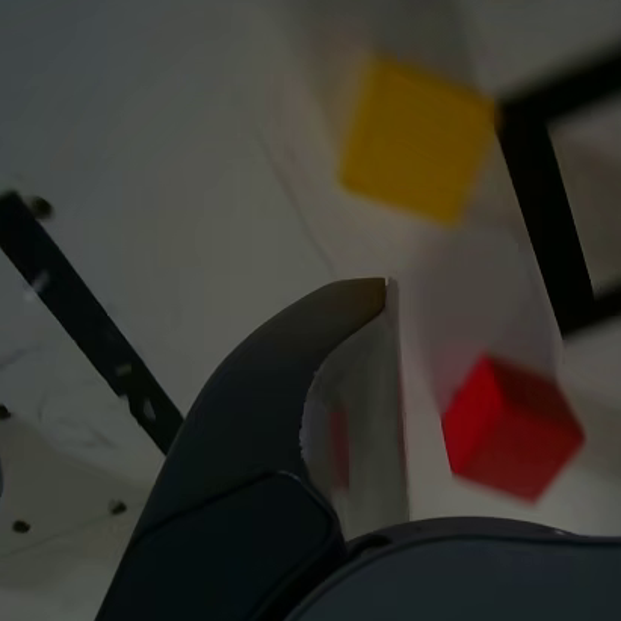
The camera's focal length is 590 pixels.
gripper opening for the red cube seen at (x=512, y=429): 6 centimeters.
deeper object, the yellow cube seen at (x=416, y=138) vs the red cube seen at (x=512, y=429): The red cube.
